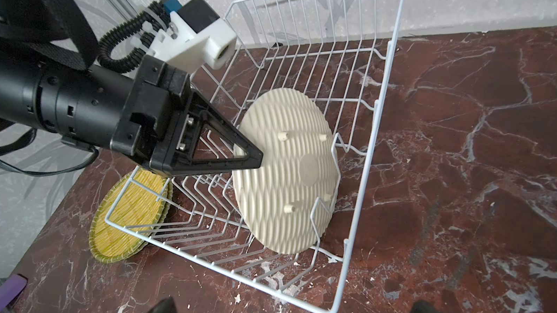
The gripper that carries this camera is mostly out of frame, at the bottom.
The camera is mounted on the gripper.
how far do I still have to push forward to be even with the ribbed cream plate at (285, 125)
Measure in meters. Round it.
The axial distance from the jaws to the ribbed cream plate at (285, 125) is 0.19 meters.
